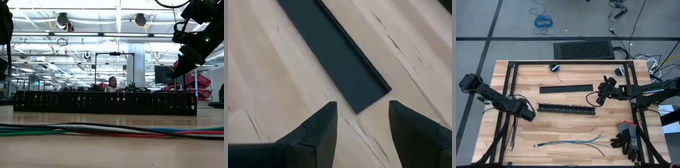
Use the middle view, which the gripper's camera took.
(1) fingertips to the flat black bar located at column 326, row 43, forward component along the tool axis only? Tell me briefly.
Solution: Around 0.15 metres forward.
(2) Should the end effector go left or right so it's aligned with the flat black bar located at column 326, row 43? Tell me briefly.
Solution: My answer: left.
